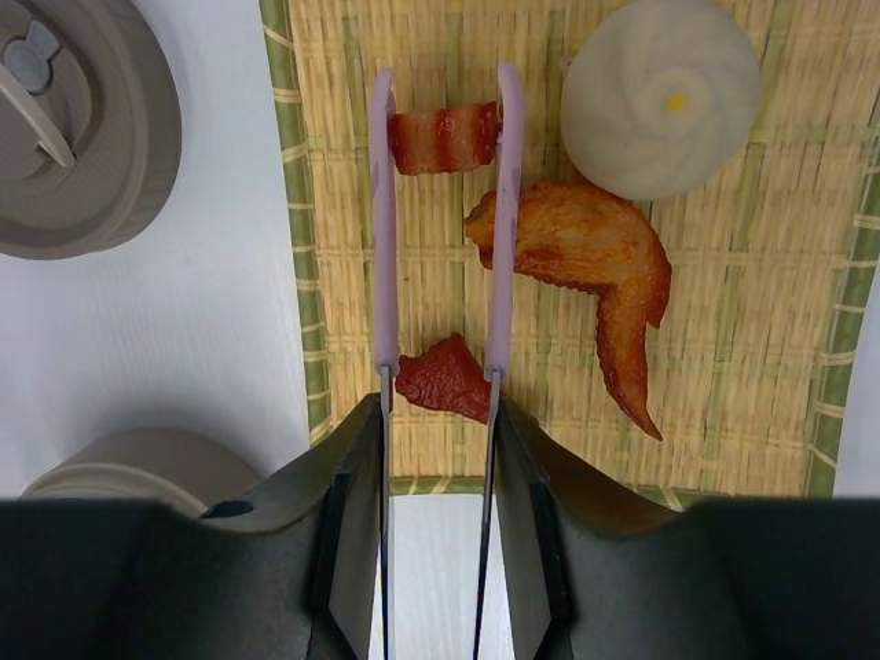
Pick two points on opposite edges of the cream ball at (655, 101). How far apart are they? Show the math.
True size ≈ 5.7 cm
Endpoints: (561, 101), (759, 101)
Apparent size = 759 - 561 = 198 px
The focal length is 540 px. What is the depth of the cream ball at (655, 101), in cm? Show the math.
Depth = focal length * true size / apparent size = 540 * 5.7 / 198 = 15.5 cm
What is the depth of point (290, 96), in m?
0.186
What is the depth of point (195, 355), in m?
0.243
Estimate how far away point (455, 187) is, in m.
0.199
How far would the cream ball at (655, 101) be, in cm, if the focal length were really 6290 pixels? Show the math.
Depth = focal length * true size / apparent size = 6290 * 5.7 / 198 = 181.1 cm
